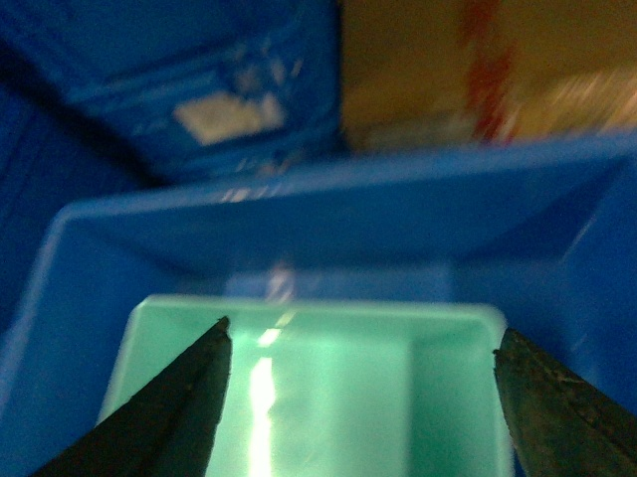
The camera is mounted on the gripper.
**what is distance of the blue box at (169, 72) to the camera
A rough figure will do.**
45 cm

**lateral offset of the blue box at (169, 72) from the gripper fingers? A rough figure will do.**
19 cm to the left

